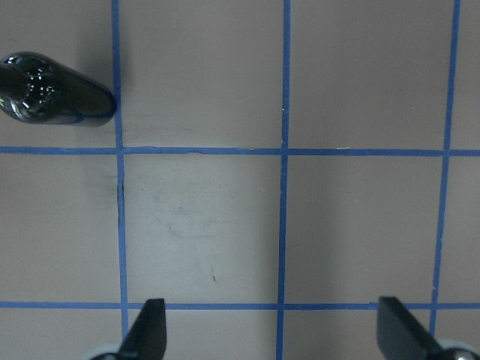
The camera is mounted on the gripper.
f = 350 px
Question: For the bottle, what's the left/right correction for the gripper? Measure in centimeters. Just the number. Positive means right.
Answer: -21

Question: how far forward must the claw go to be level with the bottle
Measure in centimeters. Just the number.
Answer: 19

